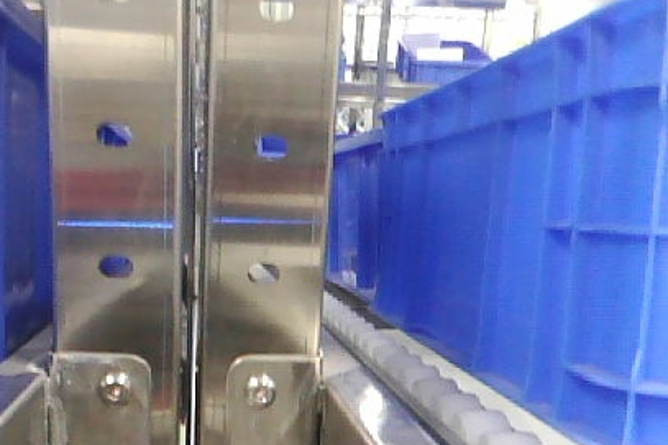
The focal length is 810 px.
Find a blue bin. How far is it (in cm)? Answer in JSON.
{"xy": [588, 191], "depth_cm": 30.1}
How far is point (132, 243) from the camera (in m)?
0.29
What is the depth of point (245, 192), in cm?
30.0
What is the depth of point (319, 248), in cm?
30.8
